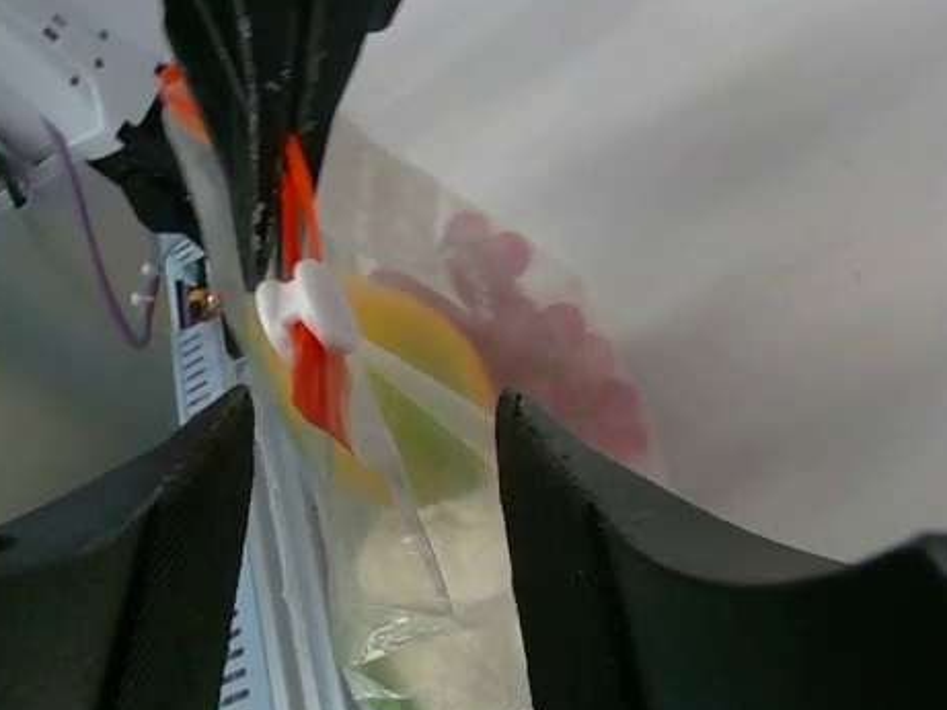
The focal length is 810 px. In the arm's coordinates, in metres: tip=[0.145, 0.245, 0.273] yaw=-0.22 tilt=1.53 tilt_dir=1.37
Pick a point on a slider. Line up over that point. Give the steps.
Slider: pixel (307, 304)
Spot straight below the gripper: (657, 680)
Offset right in the picture ≈ -0.013 m
Offset up in the picture ≈ 0.025 m
Picture right, in the arm's axes = (cos(yaw), sin(yaw)) = (cos(-0.22), sin(-0.22)) = (0.976, -0.218)
Picture up, in the arm's axes = (-sin(yaw), cos(yaw)) = (0.218, 0.976)
Move = offset right × picture right + offset up × picture up = -0.013 × (0.976, -0.218) + 0.025 × (0.218, 0.976) = (-0.007, 0.027) m
Goal = tip + move = (0.145, 0.245) + (-0.007, 0.027) = (0.138, 0.272) m
Length of the move = √((-0.007)² + 0.027²) = 0.028 m
Lined up before the move (within 0.02 m)? 0.028 ≥ 0.02, so no
